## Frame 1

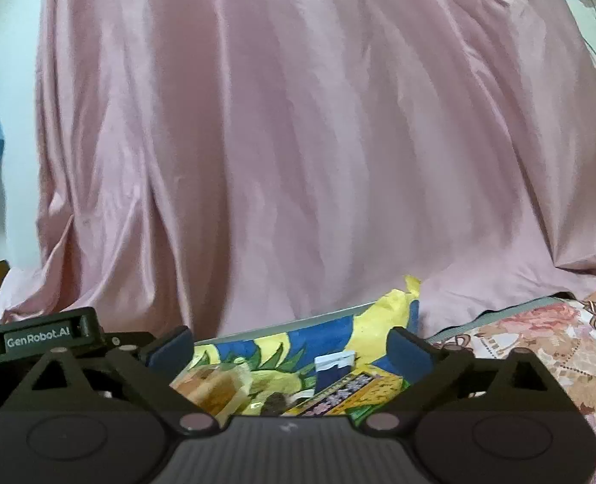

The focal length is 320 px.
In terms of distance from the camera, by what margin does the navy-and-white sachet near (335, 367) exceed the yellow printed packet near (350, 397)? around 75 mm
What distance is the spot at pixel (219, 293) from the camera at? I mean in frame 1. around 541 mm
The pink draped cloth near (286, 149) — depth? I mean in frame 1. around 463 mm
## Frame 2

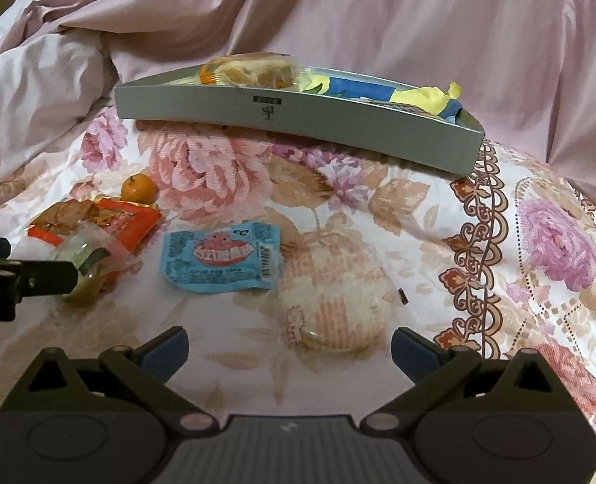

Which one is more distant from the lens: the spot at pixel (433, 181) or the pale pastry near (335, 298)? the spot at pixel (433, 181)
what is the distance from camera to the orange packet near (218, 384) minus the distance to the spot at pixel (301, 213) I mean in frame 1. around -200 mm
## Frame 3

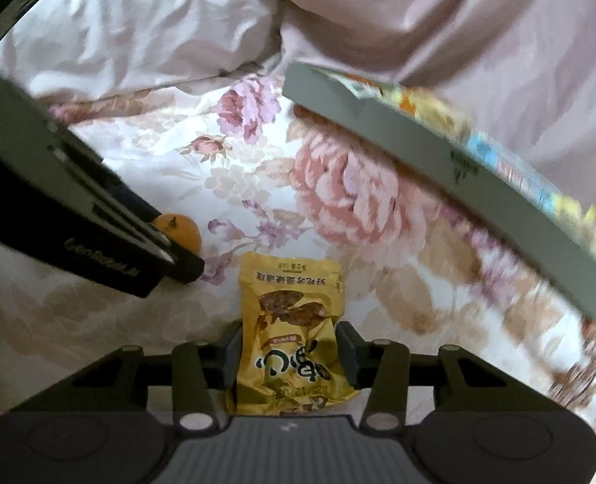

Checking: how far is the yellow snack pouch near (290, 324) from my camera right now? around 142 mm
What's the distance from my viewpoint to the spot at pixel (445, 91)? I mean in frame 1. around 377 mm
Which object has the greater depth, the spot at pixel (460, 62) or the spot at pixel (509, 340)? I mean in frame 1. the spot at pixel (460, 62)
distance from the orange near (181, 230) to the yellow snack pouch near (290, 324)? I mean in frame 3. around 82 mm
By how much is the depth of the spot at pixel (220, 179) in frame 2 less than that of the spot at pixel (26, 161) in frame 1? 555 mm
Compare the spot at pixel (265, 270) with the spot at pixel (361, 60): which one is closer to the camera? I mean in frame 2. the spot at pixel (265, 270)
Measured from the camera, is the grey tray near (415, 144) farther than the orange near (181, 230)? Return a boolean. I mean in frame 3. true
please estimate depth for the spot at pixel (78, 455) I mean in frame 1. around 35 mm
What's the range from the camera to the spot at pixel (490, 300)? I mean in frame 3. around 209 mm
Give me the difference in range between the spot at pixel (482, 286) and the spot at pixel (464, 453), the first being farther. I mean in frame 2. around 165 mm
